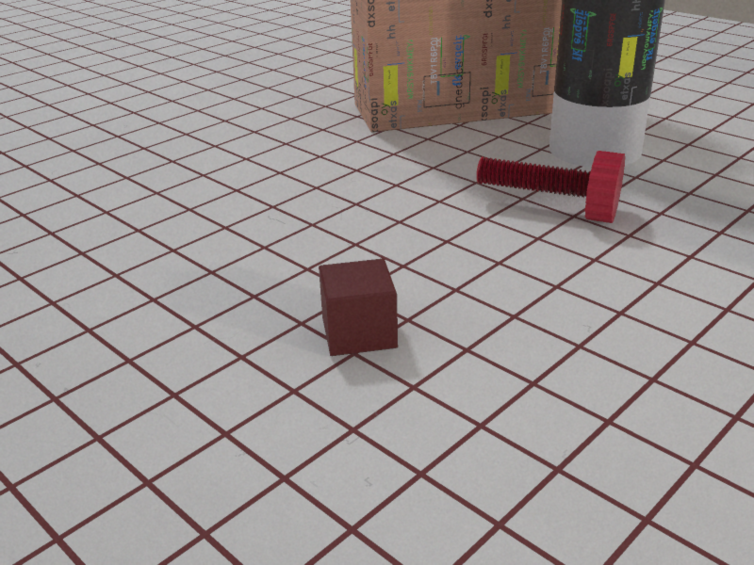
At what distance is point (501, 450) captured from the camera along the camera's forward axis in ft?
1.00

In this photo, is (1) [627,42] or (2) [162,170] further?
(2) [162,170]

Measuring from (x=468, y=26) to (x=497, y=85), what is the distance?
0.159 feet

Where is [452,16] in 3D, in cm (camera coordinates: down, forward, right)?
(-18.0, 55.1, 5.1)

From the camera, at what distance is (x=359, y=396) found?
0.33 m

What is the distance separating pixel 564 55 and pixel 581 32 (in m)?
0.02

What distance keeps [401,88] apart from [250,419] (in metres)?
0.32

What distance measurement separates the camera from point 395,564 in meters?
0.26

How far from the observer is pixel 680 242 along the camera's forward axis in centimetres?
43.4

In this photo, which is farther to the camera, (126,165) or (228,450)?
(126,165)

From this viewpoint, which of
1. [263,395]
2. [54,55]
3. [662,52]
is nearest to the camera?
[263,395]

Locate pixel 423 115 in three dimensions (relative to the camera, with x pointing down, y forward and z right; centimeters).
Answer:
(-11.9, 58.3, 3.3)

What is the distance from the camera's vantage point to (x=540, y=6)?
1.839 ft

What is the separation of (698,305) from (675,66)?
0.38 m

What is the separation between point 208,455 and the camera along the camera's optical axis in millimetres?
306

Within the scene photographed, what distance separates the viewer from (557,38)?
575 mm

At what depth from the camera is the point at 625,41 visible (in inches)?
18.79
